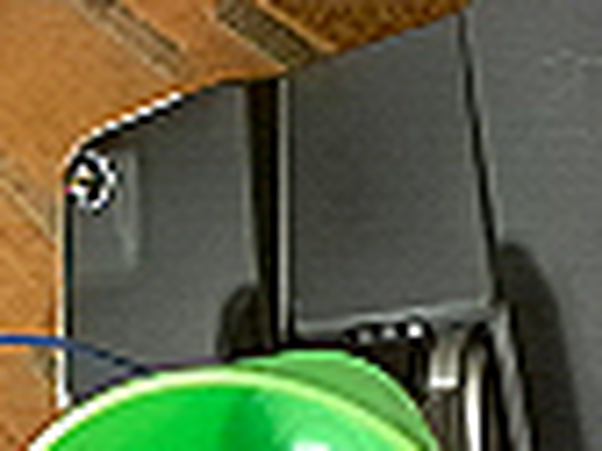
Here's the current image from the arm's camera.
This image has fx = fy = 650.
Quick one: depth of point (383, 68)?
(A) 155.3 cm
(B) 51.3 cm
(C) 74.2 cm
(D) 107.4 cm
(B) 51.3 cm
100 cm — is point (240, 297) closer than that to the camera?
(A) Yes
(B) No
(A) Yes
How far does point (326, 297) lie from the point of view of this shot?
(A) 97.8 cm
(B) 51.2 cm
(B) 51.2 cm
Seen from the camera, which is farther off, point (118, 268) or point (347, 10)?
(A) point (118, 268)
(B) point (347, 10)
(B) point (347, 10)
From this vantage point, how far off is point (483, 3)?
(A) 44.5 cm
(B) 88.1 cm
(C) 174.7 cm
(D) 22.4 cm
(A) 44.5 cm
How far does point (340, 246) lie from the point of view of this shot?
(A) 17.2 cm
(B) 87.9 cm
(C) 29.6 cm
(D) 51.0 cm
(D) 51.0 cm
